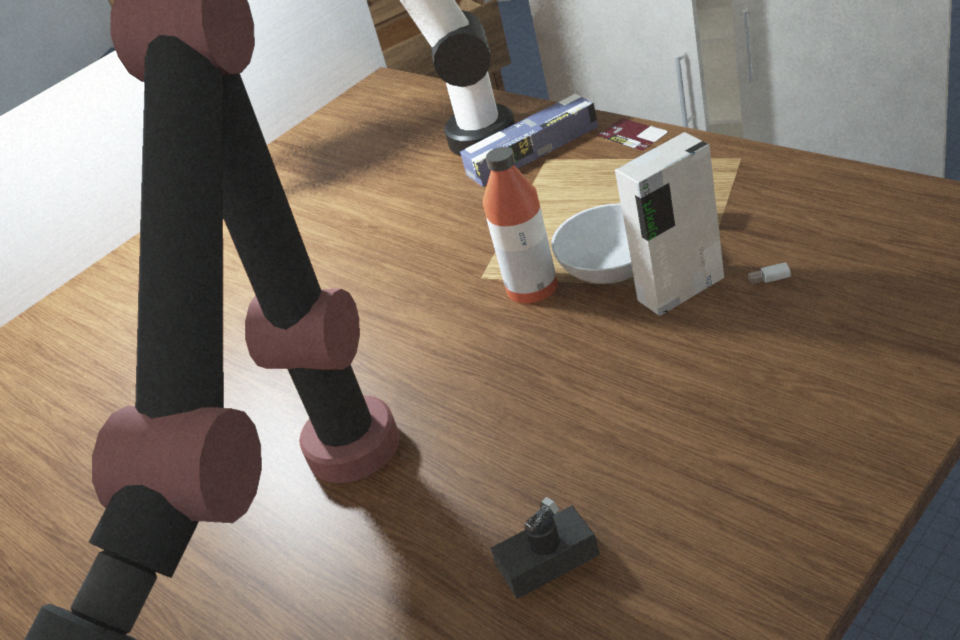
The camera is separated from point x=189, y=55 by 83.1 cm.
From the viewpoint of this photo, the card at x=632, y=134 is 152.0 cm away.
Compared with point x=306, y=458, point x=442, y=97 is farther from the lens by 62.5 cm.
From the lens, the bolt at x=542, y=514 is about 93.7 cm away.
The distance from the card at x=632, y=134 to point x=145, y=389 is 94.7 cm.
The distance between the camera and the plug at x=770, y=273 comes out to 120.3 cm.
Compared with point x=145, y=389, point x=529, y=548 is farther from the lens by 22.3 cm.
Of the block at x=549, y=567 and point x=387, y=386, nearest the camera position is the block at x=549, y=567.
